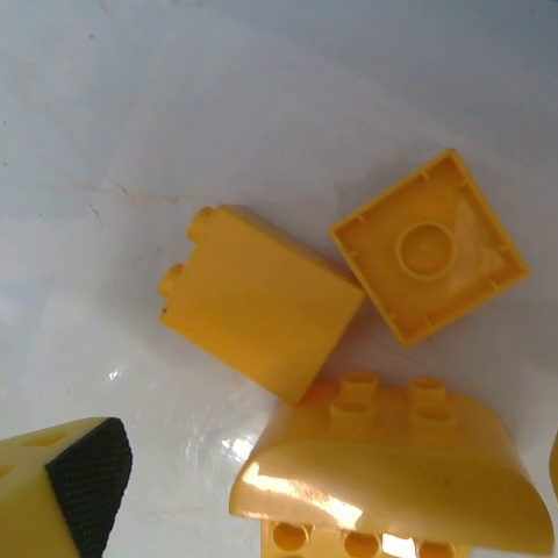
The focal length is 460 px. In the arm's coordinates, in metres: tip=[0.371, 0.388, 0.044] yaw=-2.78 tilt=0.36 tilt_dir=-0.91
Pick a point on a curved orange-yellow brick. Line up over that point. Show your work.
Curved orange-yellow brick: pixel (392, 477)
Going straight down, the gripper lands at: (338, 442)
Gap right in the image ≈ 0.011 m
Gap up in the image ≈ -0.004 m
Image right, in the arm's axes = (cos(yaw), sin(yaw)) = (cos(-2.78), sin(-2.78)) = (-0.935, -0.354)
Image up, in the arm's axes = (-sin(yaw), cos(yaw)) = (0.354, -0.935)
Move = gap right * image right + gap up * image up = 0.011 * (-0.935, -0.354) + (-0.004) * (0.354, -0.935) = (-0.012, 0.000) m
Target = tip + move = (0.371, 0.388) + (-0.012, 0.000) = (0.359, 0.388) m
Distance to move = sqrt((-0.012)^2 + 0.000^2) = 0.012 m
Lined up already (within 0.02 m)? 0.012 < 0.02, so yes
